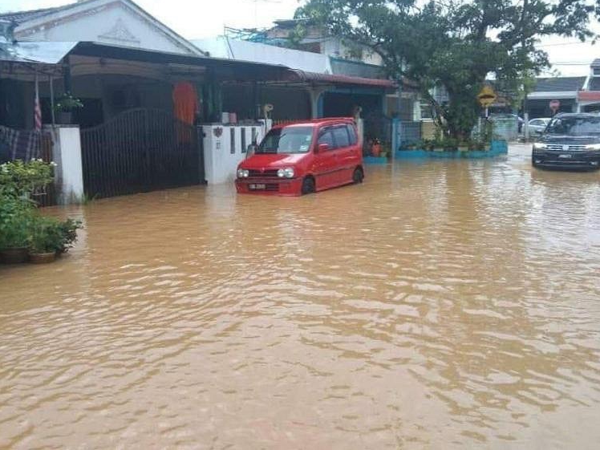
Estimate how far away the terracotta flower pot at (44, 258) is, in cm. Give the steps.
Opposite edges: (29, 258), (56, 257)
Real size ≈ 34.4 cm
Size in pixels = √((56 - 29)² + (258 - 257)²) = 27 px
Focal length ≈ 630 px
Depth = focal length · real size / size in pixels = 630 · 34.4 / 27 = 802.7 cm
